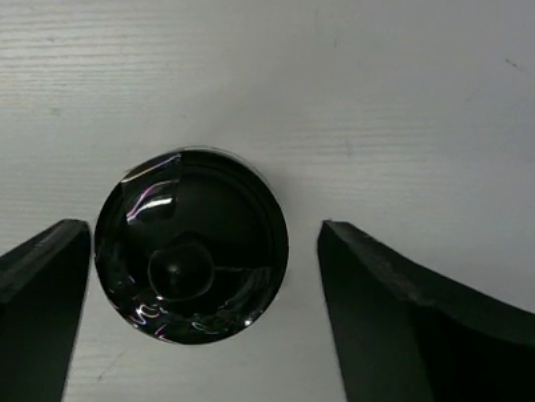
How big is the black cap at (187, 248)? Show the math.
Physical size ≈ 6.0 cm
Opposite edges: (104, 290), (277, 204)
Size in the image = sqrt((277 - 104)^2 + (290 - 204)^2) = 193 px
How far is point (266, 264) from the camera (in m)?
0.160
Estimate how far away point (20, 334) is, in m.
0.096
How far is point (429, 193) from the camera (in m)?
0.263
